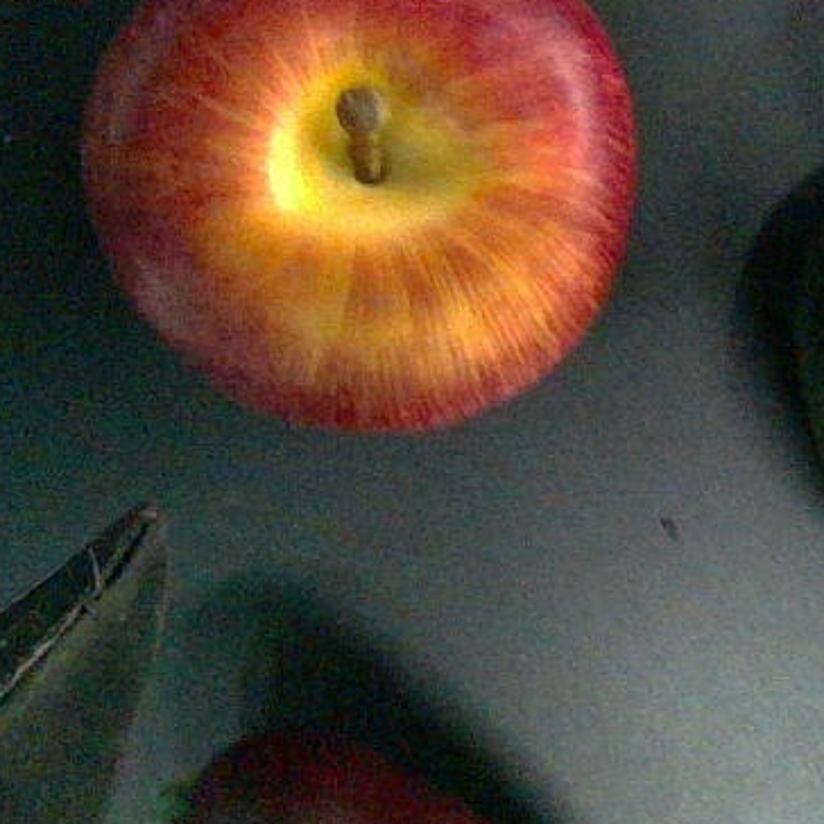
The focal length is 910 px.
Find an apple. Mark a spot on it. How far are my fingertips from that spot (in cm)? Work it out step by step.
Where the fingertips would meet: at (535, 541), depth: about 10.0 cm
Apple: at (356, 159), depth: about 12.3 cm
Ahead = object depth - fingertip depth = 12.3 - 10.0 = 2.3 cm
Right of the fingertips: about -2.3 cm
Down from the fingertips: about -4.7 cm
Straight-line distance = sqrt(ahead^2 + right^2 + down^2) = sqrt(2.3^2 + (-2.3)^2 + (-4.7)^2) = 5.7 cm
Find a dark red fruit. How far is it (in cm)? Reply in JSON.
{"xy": [318, 807], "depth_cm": 15.1}
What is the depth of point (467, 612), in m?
0.18
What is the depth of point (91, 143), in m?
0.12
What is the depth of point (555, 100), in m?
0.12
